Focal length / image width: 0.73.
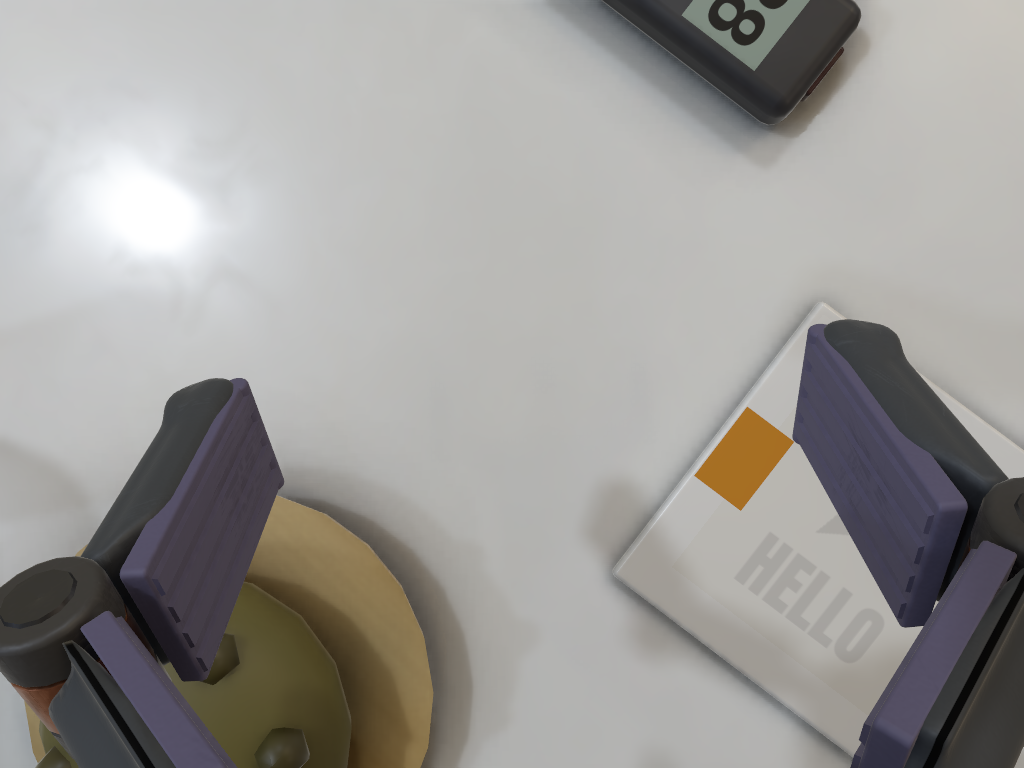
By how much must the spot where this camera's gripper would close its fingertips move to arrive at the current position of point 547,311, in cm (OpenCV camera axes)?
(1.0, -2.9, 13.1)

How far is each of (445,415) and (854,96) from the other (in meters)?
0.18

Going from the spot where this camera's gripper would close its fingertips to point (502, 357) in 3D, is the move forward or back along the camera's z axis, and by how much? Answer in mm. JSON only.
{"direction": "forward", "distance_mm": 132}

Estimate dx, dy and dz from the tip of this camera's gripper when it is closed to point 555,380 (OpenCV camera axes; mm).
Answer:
(12, -5, 131)

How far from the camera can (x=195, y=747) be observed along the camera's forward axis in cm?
7.5

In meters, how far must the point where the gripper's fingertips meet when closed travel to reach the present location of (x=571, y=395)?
0.13

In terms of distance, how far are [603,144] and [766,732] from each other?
0.22 meters

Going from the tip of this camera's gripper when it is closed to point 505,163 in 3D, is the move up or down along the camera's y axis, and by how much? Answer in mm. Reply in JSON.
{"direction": "up", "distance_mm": 82}

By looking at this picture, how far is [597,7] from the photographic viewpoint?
10.44 inches

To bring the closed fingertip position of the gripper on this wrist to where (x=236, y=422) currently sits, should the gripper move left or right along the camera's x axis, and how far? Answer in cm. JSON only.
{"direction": "left", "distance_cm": 4.9}

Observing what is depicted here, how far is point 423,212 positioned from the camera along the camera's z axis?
0.881 ft

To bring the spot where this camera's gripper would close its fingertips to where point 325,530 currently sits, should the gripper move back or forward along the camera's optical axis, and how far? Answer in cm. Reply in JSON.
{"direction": "forward", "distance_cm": 11.5}

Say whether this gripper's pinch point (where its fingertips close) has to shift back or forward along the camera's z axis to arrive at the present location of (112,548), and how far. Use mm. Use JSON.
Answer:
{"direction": "back", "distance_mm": 37}

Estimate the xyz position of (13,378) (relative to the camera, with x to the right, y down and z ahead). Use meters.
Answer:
(-0.182, -0.002, 0.275)

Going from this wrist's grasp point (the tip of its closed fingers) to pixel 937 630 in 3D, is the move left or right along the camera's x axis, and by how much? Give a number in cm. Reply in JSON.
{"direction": "right", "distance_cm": 4.1}

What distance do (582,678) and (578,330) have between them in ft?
0.41

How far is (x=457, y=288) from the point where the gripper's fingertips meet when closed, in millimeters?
139

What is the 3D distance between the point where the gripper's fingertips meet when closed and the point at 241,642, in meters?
0.13

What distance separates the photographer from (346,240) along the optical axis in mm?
270

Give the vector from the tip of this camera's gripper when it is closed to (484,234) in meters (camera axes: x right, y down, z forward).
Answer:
(-0.013, -0.057, 0.131)
